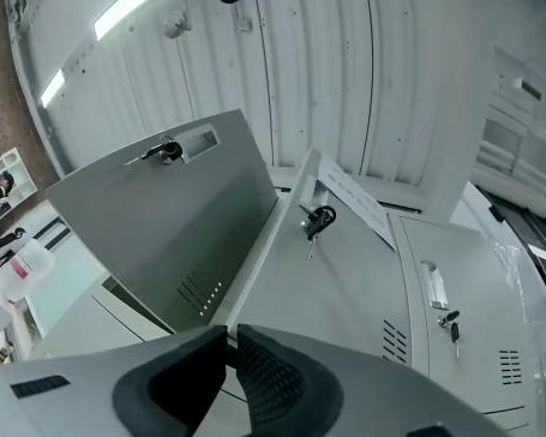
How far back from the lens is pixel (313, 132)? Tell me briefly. Roughly 1.39 metres from the viewpoint.
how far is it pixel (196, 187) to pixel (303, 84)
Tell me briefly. Estimated: 1.37 metres.
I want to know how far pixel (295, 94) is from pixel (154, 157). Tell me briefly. About 1.40 metres, straight-line.
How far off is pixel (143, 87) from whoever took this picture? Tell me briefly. I'd estimate 1.36 metres.
